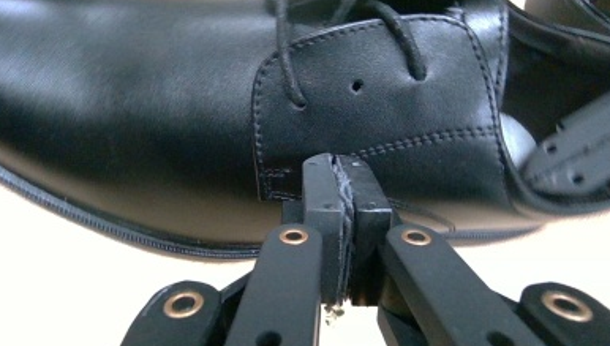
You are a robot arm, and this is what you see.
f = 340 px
Give me the range from the camera to point <427, 171>. Use a full sentence.
=> Point <427, 171> sits 10.2 centimeters from the camera.
What distance separates point <21, 223> from point <427, 171>? Use a full sentence.
=> The distance of point <21, 223> from point <427, 171> is about 16.4 centimeters.
Distance from camera to point <90, 165>: does it exceed 29 centimeters?
=> no
Tell me which of point <59, 82> and point <73, 321> is more distant from the lens. Use a full sentence.
=> Of the pair point <59, 82> and point <73, 321>, the one farther out is point <73, 321>.
Check if point <21, 223> is closer to camera than point <250, 120>.
=> no
